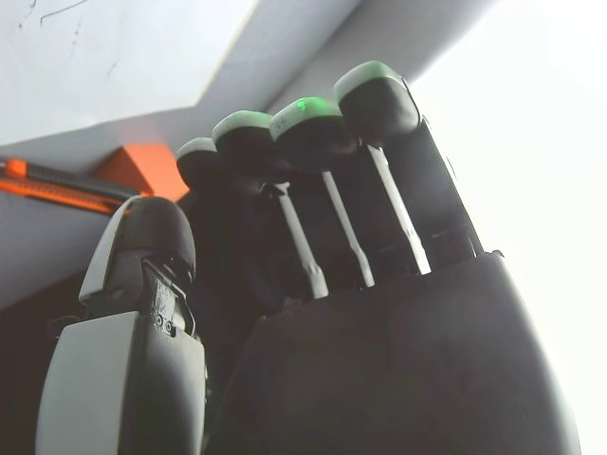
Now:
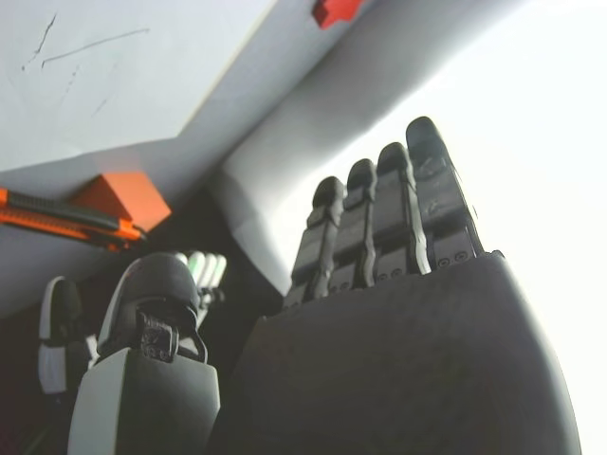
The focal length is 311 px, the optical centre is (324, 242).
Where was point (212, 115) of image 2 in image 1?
[232, 80]
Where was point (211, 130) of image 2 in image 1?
[232, 97]
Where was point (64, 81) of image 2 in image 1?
[65, 41]
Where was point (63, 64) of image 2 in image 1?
[60, 20]
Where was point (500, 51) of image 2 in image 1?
out of view
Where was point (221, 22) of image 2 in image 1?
out of view
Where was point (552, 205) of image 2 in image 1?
out of view
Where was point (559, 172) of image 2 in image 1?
out of view
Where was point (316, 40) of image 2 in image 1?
out of view
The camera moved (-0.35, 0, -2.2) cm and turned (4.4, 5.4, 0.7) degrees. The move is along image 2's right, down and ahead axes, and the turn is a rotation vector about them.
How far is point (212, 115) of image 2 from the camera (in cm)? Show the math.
In image 1: (232, 80)
Lens distortion: small
With the camera's turn undone = (232, 80) rotated by (-4.4, -5.4, -0.7) degrees = (201, 106)
Shift in x = 201 - 212 = -11 px
Pixels from centre = 201 - 324 = -123 px
Depth = (focal length * move right - pixels from centre * move ahead) / shift = (311 * (-0.35) - (-123) * (-2.2)) / (-11) = (-108.85 - 270.6) / (-11) = -379.45 / (-11) = 34.5 cm
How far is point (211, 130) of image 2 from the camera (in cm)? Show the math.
In image 1: (232, 97)
Lens distortion: small
With the camera's turn undone = (232, 97) rotated by (-4.4, -5.4, -0.7) degrees = (201, 122)
Shift in x = 201 - 211 = -10 px
Pixels from centre = 201 - 324 = -123 px
Depth = (focal length * move right - pixels from centre * move ahead) / shift = (311 * (-0.35) - (-123) * (-2.2)) / (-10) = (-108.85 - 270.6) / (-10) = -379.45 / (-10) = 37.9 cm
